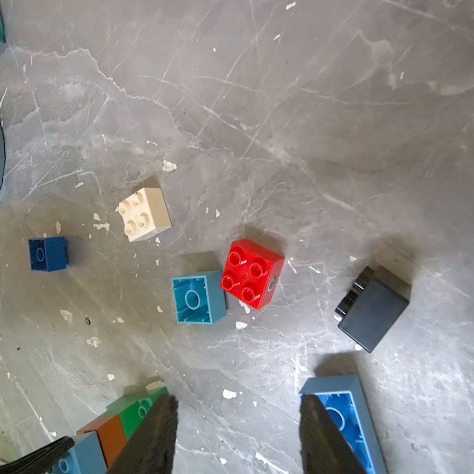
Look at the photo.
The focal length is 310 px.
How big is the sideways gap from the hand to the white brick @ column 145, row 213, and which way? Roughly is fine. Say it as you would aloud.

seven centimetres left

